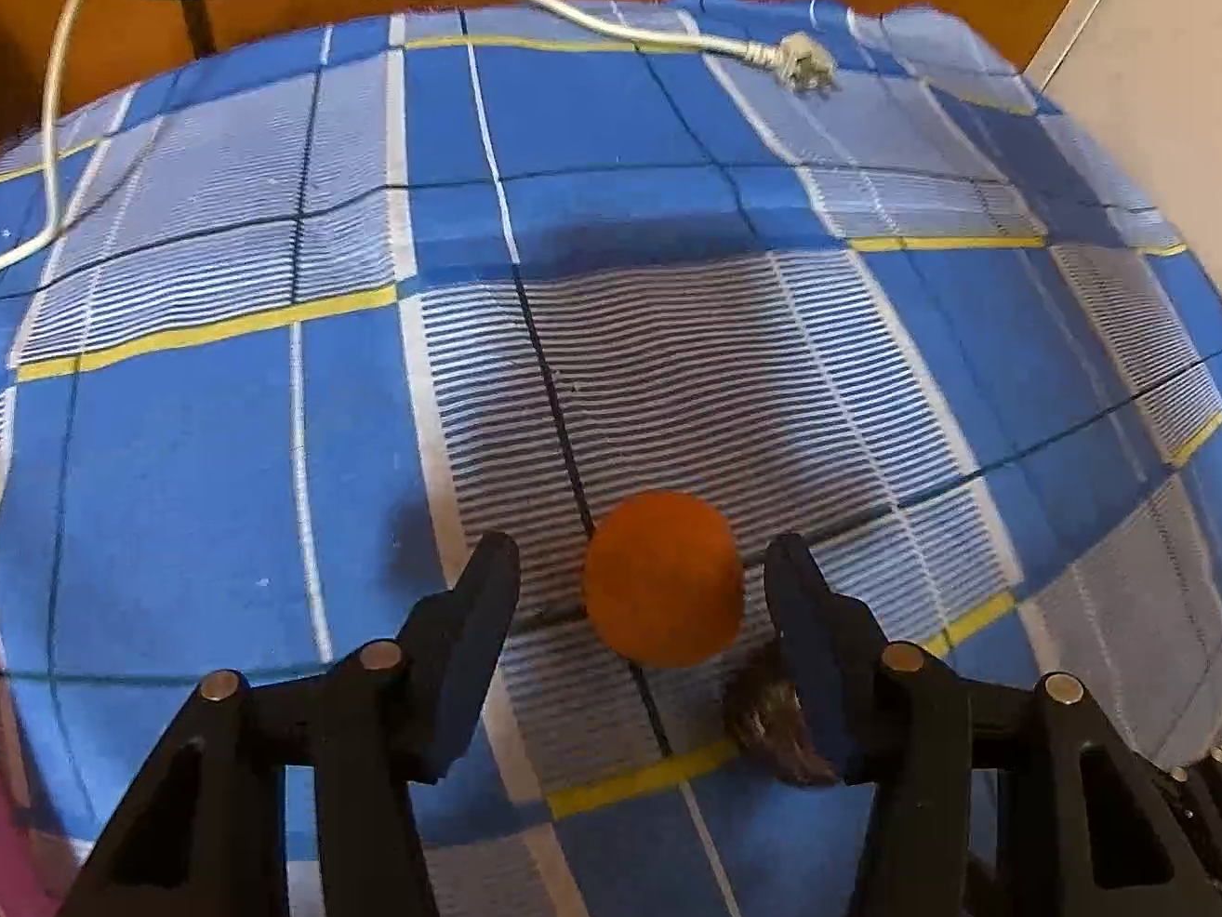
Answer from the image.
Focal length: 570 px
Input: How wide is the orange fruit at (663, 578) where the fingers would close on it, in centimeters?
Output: 3.5
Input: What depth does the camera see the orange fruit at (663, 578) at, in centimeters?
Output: 11.5
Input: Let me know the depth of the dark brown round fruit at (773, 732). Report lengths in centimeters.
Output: 11.4
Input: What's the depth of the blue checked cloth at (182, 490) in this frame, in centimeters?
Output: 12.5
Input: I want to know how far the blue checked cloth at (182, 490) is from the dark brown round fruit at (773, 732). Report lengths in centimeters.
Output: 17.2
